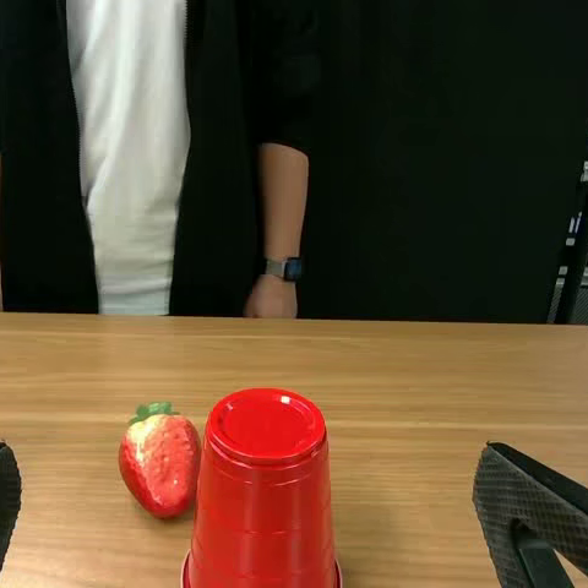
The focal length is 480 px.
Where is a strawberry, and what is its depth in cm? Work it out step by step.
Position in the image: (161, 446)
Opposite edges: (159, 403), (159, 517)
Span in the image = 517 - 403 = 114 px
Real span ≈ 8.4 cm
Depth = focal length × real span / span in the image = 480 × 8.4 / 114 = 35.4 cm
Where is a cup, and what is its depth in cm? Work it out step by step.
Position in the image: (265, 532)
Opposite edges: (199, 488), (330, 488)
Span in the image = 330 - 199 = 131 px
Real span ≈ 6.3 cm
Depth = focal length × real span / span in the image = 480 × 6.3 / 131 = 23.1 cm
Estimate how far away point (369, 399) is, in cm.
46.5
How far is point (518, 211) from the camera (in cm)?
86.3
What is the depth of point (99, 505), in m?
0.339
